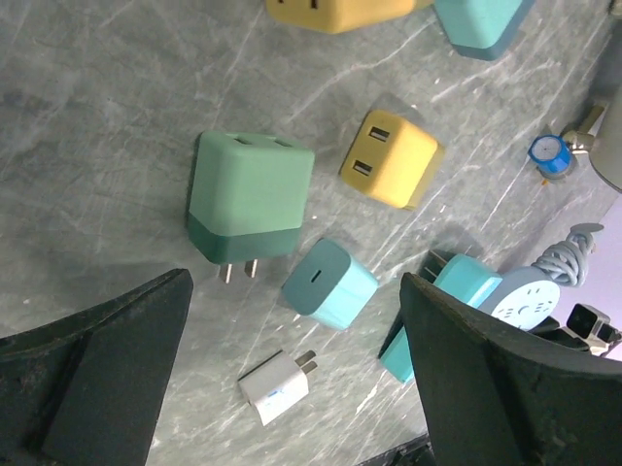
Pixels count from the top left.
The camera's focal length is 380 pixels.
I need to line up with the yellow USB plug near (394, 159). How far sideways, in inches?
1.5 inches to the right, more or less.
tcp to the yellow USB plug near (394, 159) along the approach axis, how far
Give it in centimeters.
Approximately 6.2 centimeters.
